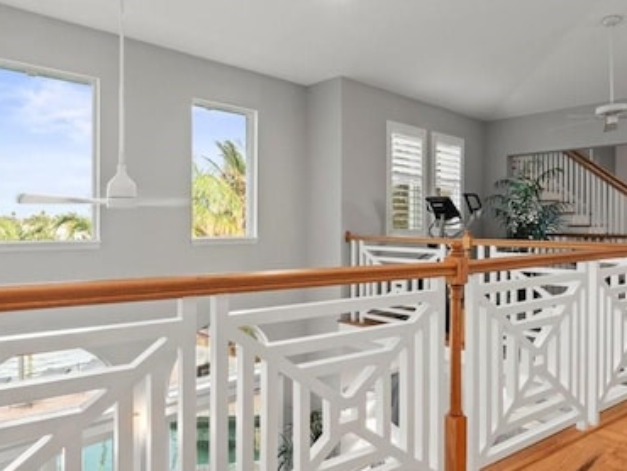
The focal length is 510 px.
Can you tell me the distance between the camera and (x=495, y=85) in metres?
6.69

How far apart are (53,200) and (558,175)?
7727 millimetres

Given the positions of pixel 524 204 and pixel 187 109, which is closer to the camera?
pixel 187 109

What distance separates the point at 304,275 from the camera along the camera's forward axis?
168cm

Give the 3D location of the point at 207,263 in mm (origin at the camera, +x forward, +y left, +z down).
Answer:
(5089, 1078, 274)

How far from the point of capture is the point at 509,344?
2.51 m

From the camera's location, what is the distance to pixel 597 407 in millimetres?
3084

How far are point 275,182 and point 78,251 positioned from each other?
2297mm

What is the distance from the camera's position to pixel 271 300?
17.9 ft

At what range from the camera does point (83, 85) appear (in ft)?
14.1

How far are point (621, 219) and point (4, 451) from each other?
8.17 metres

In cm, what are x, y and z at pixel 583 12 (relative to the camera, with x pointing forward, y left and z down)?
(525, -268, -223)

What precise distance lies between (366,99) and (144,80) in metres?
2.63

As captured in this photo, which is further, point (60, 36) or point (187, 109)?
point (187, 109)

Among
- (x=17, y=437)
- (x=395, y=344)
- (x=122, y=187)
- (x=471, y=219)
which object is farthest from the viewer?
(x=471, y=219)

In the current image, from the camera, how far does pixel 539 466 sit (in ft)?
8.33

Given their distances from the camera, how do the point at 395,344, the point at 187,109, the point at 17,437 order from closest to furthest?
the point at 17,437
the point at 395,344
the point at 187,109

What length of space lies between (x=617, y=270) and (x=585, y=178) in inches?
221

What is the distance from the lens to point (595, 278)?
3.03m

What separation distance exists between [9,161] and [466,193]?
5.89m

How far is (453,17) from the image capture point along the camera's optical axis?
4.98m

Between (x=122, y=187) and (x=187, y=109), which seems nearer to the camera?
(x=122, y=187)

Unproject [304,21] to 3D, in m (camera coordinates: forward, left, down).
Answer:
(4.64, 0.10, -1.97)
